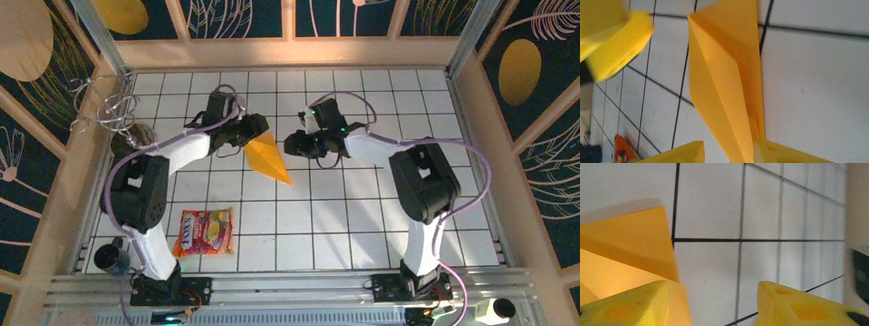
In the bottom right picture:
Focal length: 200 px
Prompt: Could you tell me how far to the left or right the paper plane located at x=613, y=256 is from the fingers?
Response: 2.9 inches to the left.

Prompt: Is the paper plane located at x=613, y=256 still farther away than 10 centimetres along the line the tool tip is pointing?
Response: No.

